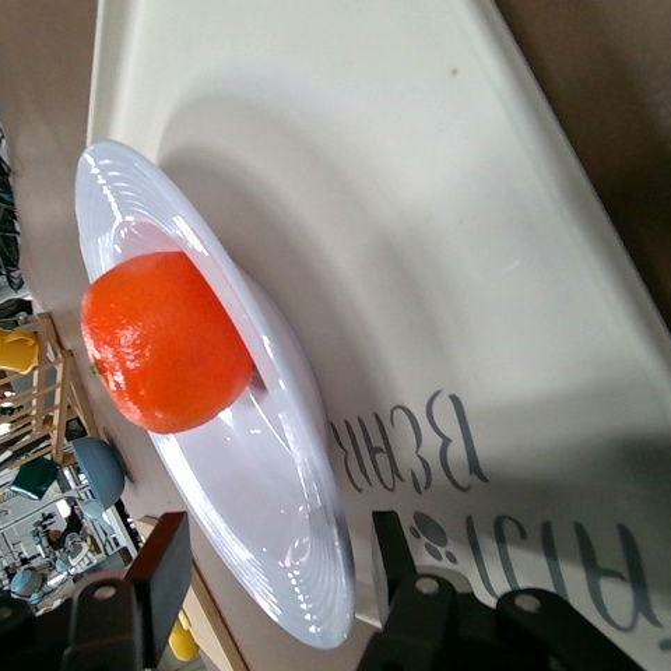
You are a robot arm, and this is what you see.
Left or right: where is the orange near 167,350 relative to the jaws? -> left
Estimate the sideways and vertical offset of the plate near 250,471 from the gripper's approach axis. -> left: 0.8 inches and down: 0.9 inches
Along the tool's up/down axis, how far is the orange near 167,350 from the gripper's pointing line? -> up: 2.0 inches
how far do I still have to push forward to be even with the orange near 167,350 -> 1.5 inches
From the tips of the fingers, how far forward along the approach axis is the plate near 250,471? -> 4.4 inches
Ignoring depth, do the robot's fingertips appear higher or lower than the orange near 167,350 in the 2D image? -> lower
